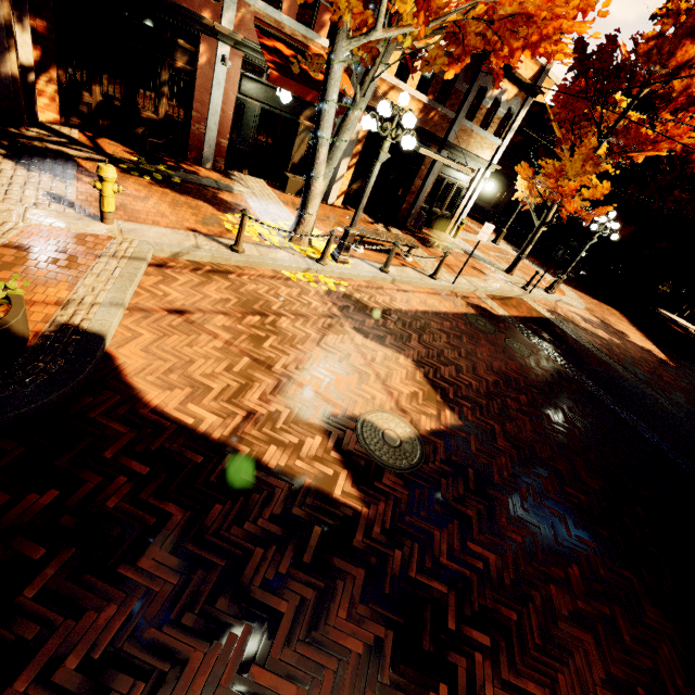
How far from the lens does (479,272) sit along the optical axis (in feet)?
44.4

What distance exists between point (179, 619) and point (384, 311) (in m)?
6.39

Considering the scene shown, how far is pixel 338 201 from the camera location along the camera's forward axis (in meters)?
13.1

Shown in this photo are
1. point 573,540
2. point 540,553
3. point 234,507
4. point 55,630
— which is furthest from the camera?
point 573,540

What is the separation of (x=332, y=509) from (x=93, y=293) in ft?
13.5

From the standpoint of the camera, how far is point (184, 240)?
6.59 m

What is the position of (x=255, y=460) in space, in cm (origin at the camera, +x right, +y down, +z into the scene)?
(-99, 123, 377)

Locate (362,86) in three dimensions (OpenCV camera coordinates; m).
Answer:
(0.31, -5.43, 7.23)

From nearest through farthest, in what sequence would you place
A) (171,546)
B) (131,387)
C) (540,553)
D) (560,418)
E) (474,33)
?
(171,546) < (131,387) < (540,553) < (474,33) < (560,418)

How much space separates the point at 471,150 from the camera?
14305mm

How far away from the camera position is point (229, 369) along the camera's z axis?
4.66m

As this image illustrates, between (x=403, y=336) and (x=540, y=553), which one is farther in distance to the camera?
(x=403, y=336)

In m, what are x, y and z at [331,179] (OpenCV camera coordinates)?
(-0.57, -6.05, 12.54)

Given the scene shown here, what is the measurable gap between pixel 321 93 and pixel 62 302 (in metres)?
5.80

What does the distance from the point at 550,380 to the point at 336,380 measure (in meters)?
5.93

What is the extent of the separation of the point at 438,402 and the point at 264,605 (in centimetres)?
399

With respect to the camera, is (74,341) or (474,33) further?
(474,33)

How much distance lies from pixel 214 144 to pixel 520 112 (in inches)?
473

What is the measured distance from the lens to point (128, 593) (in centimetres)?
255

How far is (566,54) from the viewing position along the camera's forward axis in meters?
6.81

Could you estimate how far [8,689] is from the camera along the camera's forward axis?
2027 mm

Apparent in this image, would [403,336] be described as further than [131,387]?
Yes

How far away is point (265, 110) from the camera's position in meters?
11.6
